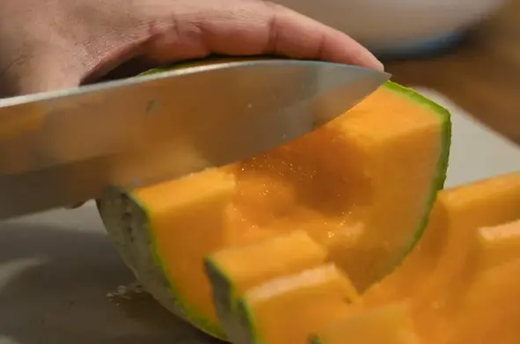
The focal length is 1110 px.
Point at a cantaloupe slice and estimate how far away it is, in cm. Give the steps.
Position in the image: (291, 193)
Edges: (122, 254), (447, 149)
Span in the image = √((447 - 122)² + (254 - 149)²) = 342 px
True span ≈ 13.0 cm
Distance from the camera = focal length × true span / span in the image = 1110 × 13.0 / 342 = 42.2 cm
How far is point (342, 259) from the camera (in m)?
0.419
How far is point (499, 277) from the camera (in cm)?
37.7
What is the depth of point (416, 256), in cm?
42.7
